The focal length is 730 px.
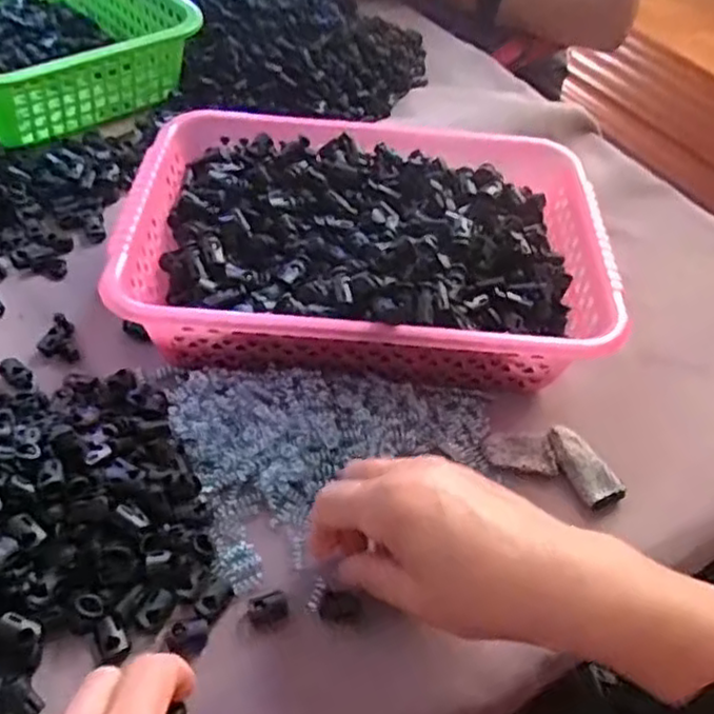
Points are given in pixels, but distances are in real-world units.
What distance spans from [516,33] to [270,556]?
759 mm

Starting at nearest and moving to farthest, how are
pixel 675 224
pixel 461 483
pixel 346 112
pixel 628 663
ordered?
1. pixel 628 663
2. pixel 461 483
3. pixel 675 224
4. pixel 346 112

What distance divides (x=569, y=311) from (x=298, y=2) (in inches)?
18.01

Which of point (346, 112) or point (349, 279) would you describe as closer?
point (349, 279)

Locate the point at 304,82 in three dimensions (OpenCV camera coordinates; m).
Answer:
(-0.049, -0.256, 0.685)

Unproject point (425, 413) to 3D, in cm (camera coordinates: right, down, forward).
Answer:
(4.2, 3.5, 45.2)

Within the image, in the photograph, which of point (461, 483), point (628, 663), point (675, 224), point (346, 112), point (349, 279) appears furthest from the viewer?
point (346, 112)

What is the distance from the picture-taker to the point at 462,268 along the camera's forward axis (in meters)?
0.47

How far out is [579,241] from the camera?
0.50 m

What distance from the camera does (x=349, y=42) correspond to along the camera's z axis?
722mm

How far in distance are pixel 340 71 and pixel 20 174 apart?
1.012ft

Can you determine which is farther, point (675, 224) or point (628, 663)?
point (675, 224)

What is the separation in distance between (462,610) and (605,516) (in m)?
0.15

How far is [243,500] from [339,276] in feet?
0.46

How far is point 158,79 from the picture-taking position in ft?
2.18

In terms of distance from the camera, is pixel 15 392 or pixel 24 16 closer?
pixel 15 392

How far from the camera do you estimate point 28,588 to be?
347mm

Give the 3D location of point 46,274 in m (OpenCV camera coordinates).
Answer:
(-0.221, -0.059, 0.524)

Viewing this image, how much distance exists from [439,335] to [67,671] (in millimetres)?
251

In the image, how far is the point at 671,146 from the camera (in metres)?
1.47

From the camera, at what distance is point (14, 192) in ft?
1.84

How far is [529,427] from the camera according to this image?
1.522ft

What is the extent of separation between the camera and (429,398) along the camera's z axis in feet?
1.52
